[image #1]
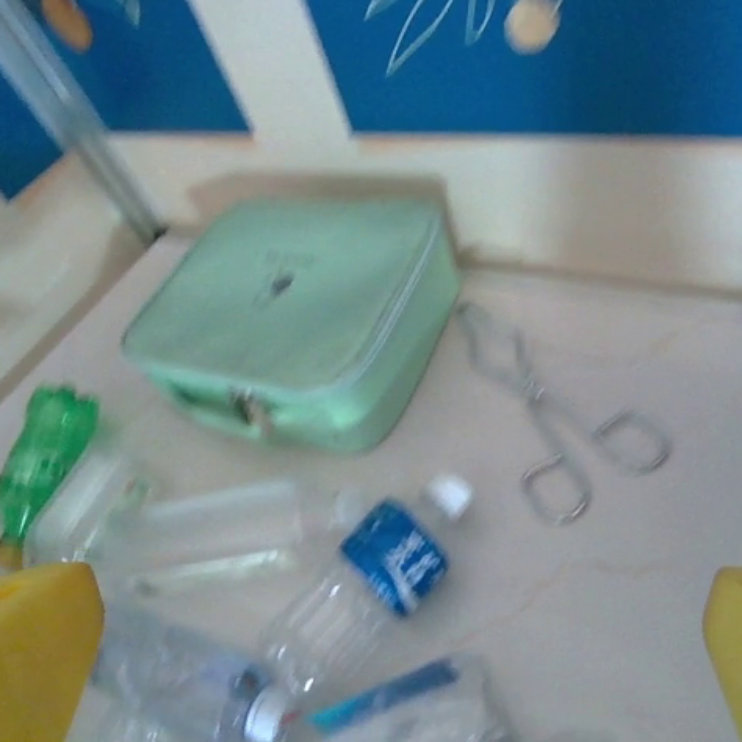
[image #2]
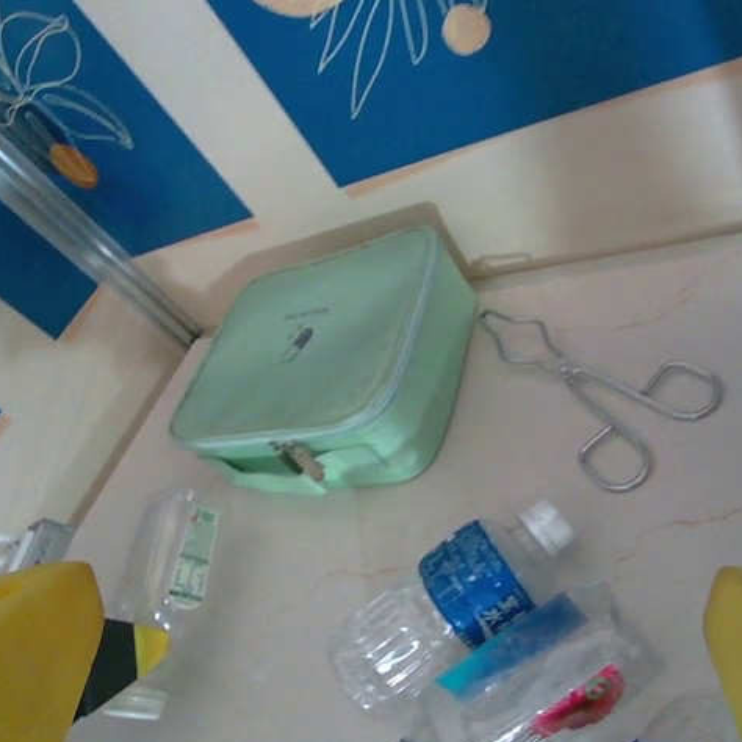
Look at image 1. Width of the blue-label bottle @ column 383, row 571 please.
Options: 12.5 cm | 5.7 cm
5.7 cm
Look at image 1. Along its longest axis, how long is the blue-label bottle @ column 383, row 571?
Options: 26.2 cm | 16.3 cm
16.3 cm
